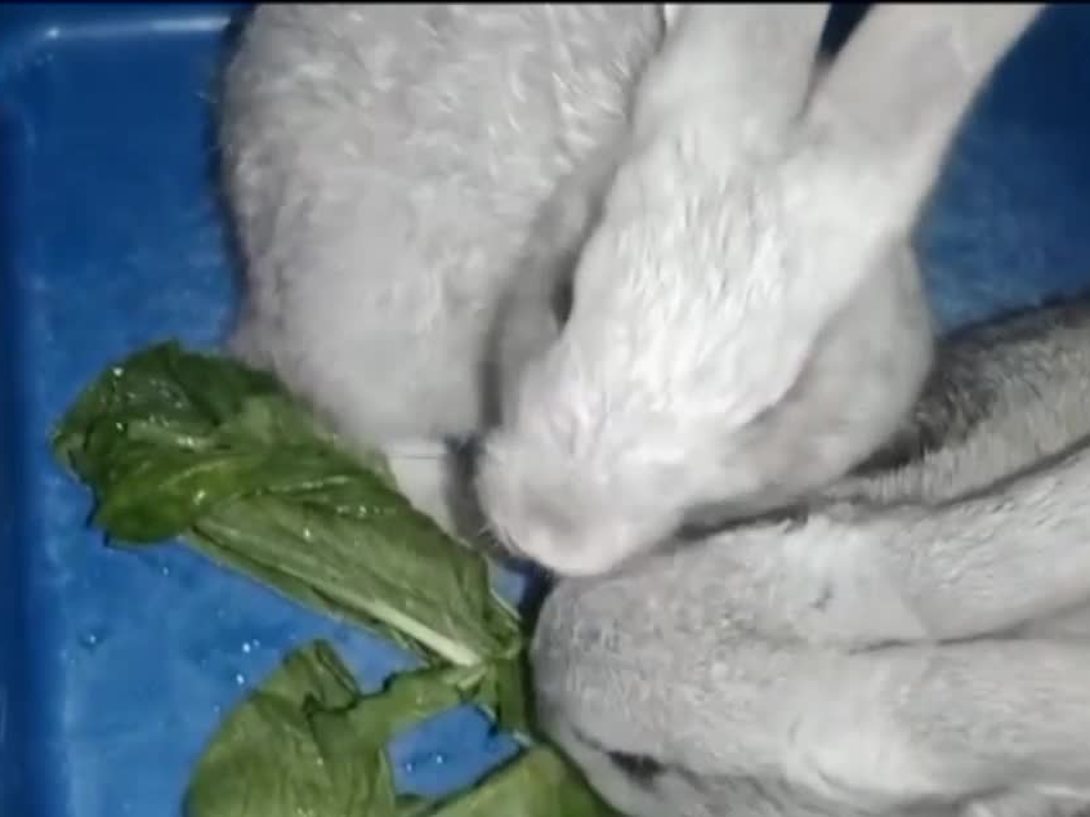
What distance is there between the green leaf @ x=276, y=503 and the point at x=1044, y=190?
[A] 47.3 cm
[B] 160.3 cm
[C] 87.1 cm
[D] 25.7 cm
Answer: D
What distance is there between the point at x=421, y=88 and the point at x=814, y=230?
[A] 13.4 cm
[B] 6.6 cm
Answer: A
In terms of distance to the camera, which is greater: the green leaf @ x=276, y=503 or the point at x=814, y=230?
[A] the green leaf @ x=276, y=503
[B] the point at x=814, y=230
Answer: A
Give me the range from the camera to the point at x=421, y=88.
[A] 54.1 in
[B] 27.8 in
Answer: B
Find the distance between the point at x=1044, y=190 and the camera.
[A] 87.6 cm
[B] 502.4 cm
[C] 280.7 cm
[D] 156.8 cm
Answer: A
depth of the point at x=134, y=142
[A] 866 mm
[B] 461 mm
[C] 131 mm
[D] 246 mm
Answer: A
